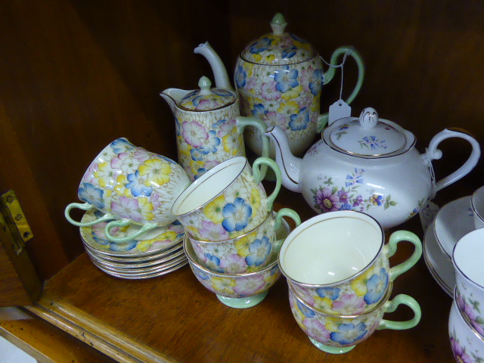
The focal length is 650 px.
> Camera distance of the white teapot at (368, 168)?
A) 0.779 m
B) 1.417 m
A
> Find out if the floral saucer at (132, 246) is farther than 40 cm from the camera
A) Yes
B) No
A
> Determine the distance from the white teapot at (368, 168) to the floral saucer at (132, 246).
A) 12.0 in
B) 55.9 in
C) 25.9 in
A
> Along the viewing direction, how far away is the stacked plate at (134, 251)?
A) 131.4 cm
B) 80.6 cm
B
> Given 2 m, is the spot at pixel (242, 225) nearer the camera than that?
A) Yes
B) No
A
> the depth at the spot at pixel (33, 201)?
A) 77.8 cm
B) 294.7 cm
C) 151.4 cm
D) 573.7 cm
A
